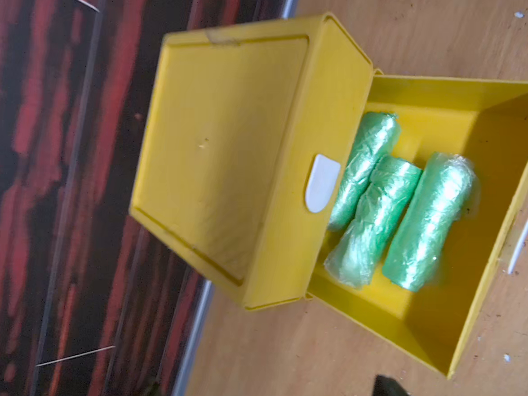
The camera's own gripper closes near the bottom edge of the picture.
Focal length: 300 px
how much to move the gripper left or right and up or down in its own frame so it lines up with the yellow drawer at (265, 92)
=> It's 0.2 centimetres to the right and 6.9 centimetres up in the gripper's frame.
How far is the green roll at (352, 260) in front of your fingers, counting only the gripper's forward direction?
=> Something like 15.7 centimetres.
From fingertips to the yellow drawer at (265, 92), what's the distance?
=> Roughly 17.1 centimetres.
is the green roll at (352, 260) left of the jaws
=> no
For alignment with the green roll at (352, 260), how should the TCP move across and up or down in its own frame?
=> To line the gripper up with the green roll at (352, 260) in its own frame, it should move 7.7 centimetres to the right and 5.8 centimetres down.
